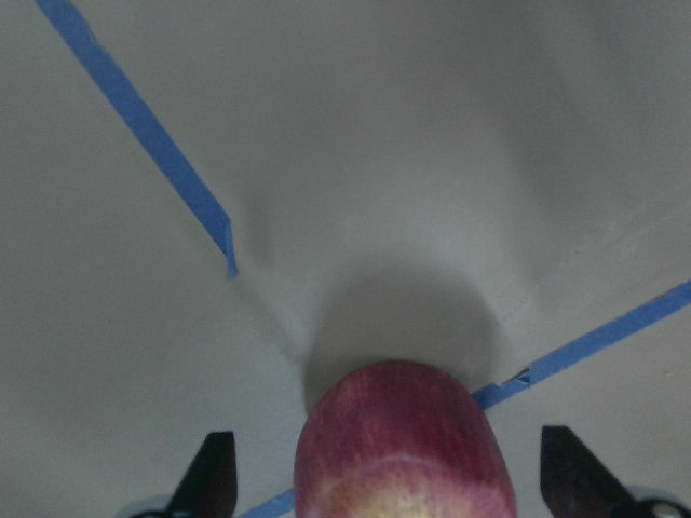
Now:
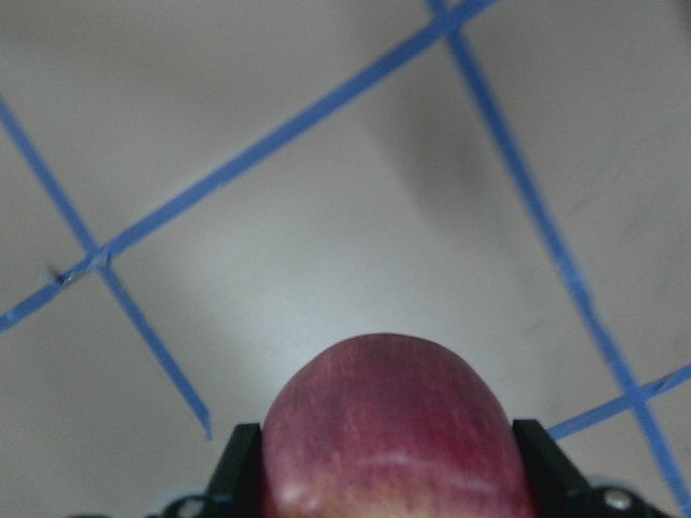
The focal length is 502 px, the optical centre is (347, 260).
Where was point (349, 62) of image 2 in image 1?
out of view
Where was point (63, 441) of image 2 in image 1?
out of view
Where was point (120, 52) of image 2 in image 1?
out of view
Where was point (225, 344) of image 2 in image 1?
[254, 84]
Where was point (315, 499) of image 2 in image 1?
moved
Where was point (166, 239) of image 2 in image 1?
out of view
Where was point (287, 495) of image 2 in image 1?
moved
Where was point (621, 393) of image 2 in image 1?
out of view
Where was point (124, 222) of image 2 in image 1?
out of view
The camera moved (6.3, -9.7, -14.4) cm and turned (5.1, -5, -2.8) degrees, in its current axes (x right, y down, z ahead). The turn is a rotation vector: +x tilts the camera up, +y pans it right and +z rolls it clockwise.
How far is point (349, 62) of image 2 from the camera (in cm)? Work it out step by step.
In image 1: out of view, so can't triangulate
Estimated depth ~ 26.7 cm
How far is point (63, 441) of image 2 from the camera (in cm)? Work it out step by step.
In image 1: out of view, so can't triangulate
Estimated depth ~ 34.5 cm
